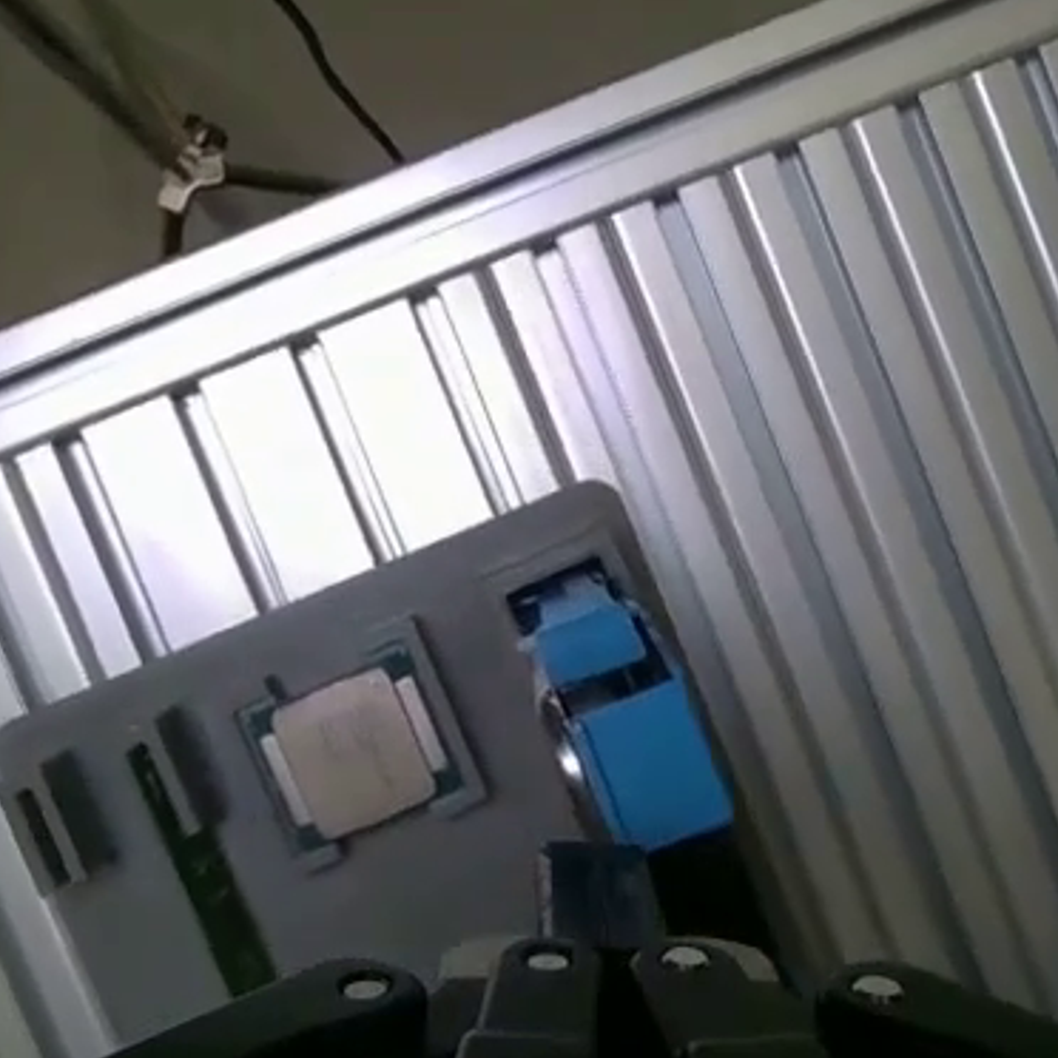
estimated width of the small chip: 0.040 m
